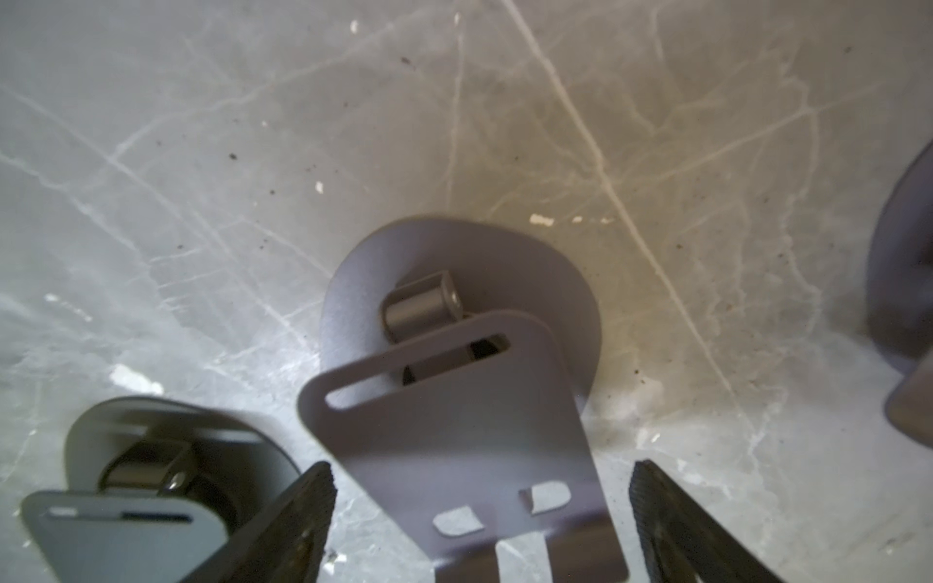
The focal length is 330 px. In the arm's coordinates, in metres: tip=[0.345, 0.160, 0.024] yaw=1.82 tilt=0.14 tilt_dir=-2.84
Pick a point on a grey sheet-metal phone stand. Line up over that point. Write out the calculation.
Grey sheet-metal phone stand: at (173, 472)
Spot straight below the gripper: (478, 438)
Error right in the image ≈ -0.094 m
Error up in the image ≈ -0.003 m
Image right, in the arm's axes = (cos(yaw), sin(yaw)) = (cos(1.82), sin(1.82)) = (-0.247, 0.969)
Image up, in the arm's axes = (-sin(yaw), cos(yaw)) = (-0.969, -0.247)
Move = error right · image right + error up · image up = -0.094 · (-0.247, 0.969) + (-0.003) · (-0.969, -0.247) = (0.026, -0.090) m
Target = tip + move = (0.345, 0.160) + (0.026, -0.090) = (0.371, 0.070) m
Distance to move = √(0.026² + (-0.090)²) = 0.094 m
Lined up before moving (within 0.02 m)? 0.094 ≥ 0.02, so no
